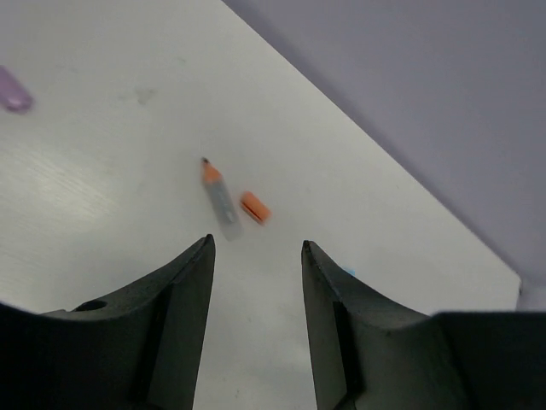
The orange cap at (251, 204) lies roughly 0.27 m from the fingertips.
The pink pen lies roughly 0.31 m from the fingertips.
